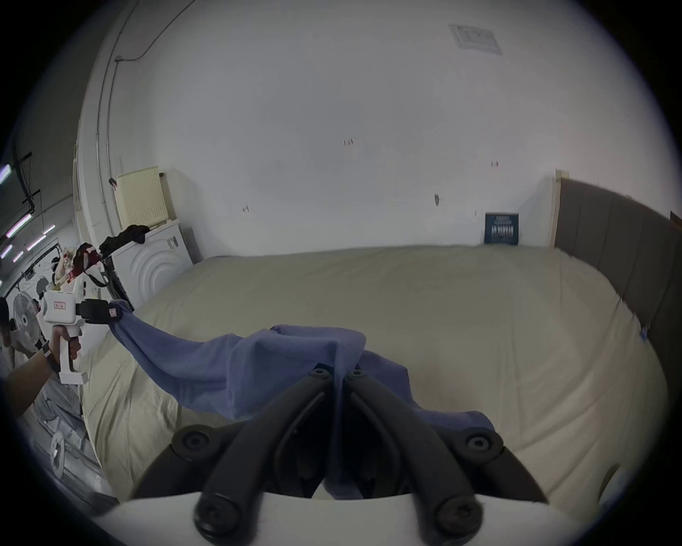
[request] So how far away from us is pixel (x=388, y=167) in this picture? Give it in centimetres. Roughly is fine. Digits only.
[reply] 74
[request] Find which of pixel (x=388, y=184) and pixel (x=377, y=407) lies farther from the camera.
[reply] pixel (x=388, y=184)
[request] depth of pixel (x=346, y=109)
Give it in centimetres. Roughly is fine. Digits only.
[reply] 66
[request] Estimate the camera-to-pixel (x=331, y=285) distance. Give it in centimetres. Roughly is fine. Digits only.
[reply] 61
